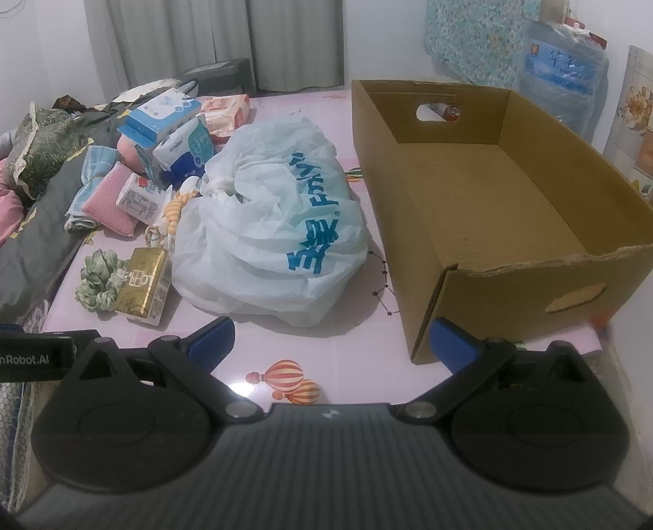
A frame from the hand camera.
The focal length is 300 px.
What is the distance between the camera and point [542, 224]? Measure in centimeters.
Around 30.6 cm

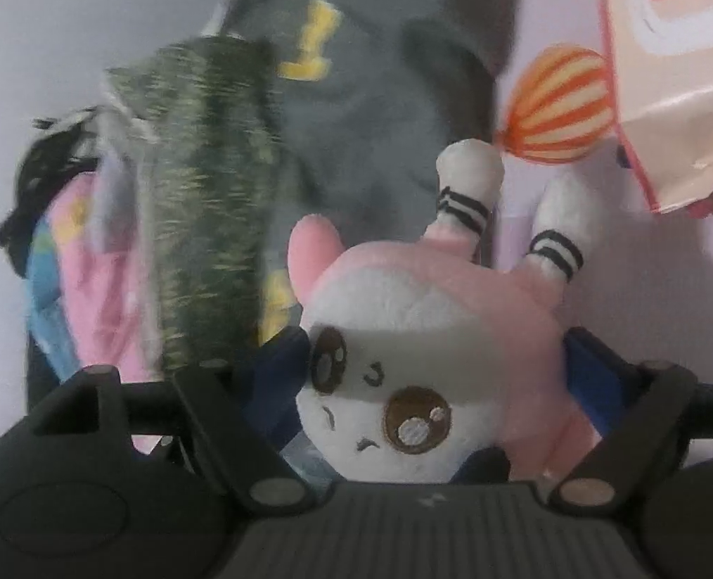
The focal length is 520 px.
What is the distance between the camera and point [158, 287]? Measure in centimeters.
Around 43.7 cm

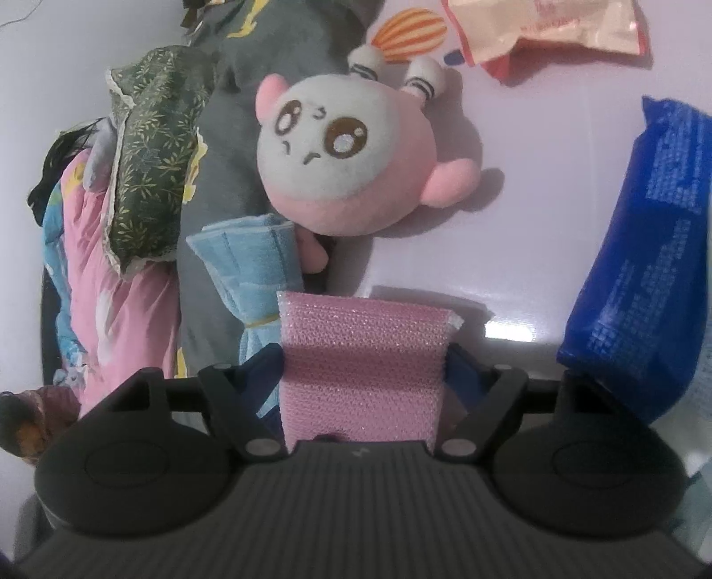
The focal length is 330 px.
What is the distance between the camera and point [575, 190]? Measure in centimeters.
Around 13.4 cm

